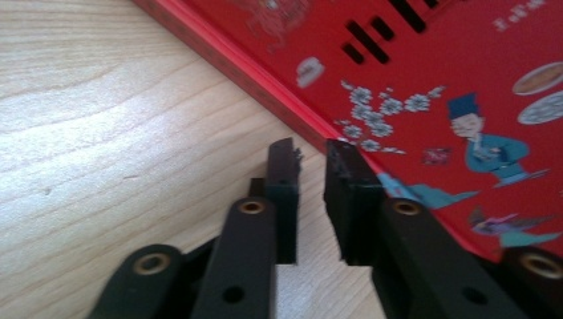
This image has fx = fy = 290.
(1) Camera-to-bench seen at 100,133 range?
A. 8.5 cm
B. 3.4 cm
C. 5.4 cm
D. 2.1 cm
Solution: A. 8.5 cm
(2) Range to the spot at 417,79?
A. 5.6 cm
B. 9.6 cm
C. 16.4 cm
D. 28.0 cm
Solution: B. 9.6 cm
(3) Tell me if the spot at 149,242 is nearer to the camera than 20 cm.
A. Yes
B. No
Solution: A. Yes
